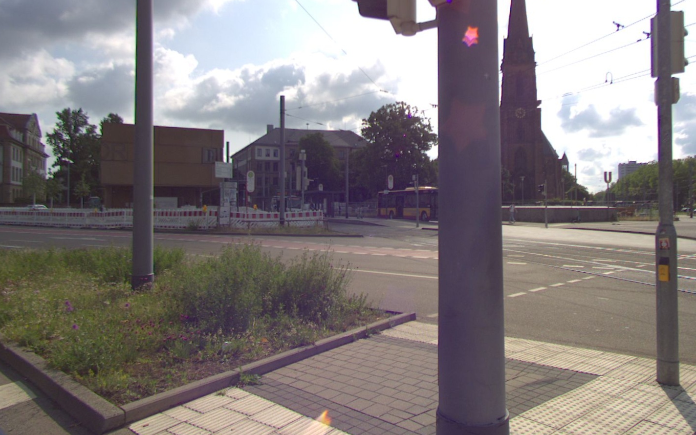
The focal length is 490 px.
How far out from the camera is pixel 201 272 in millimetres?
8428

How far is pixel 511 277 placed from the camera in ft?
31.5

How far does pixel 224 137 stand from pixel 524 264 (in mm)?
33480

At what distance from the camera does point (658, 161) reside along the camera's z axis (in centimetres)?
163

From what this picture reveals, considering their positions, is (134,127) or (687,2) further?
(134,127)

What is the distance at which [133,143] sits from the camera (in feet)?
126

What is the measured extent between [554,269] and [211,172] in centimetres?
3385

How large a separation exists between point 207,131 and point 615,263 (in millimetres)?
34846

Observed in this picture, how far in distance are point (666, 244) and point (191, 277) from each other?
16.6 meters

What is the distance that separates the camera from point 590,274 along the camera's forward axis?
9784mm

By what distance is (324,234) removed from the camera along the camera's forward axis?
2136 cm

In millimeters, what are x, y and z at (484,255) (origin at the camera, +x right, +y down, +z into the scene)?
(3919, 1048, 13827)

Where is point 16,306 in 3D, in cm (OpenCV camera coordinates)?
(-395, 102, 614)

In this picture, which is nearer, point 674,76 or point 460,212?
point 674,76

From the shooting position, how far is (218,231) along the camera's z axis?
2290 centimetres

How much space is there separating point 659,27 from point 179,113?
6110 mm

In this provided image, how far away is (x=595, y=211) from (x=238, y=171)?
31.8m

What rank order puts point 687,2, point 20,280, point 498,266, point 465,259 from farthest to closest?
point 465,259 > point 498,266 > point 20,280 > point 687,2

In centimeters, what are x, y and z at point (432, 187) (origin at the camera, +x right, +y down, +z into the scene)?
(691, -233, 3921)

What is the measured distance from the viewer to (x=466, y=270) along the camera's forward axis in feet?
35.0

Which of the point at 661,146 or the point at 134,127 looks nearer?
the point at 661,146

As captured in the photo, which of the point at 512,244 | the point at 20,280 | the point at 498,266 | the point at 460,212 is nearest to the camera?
the point at 20,280

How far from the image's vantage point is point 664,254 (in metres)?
13.7
